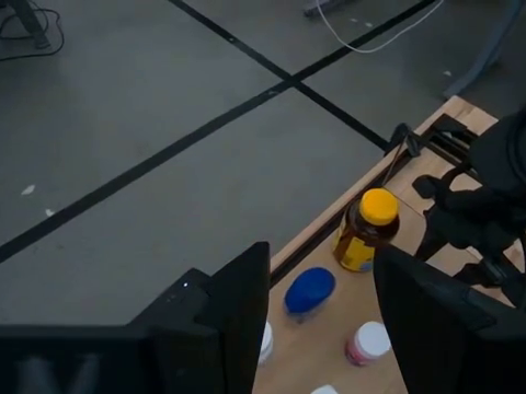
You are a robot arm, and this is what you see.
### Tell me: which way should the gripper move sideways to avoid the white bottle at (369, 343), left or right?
left

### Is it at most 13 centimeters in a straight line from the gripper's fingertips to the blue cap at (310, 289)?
nope

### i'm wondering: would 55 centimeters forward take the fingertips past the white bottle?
yep

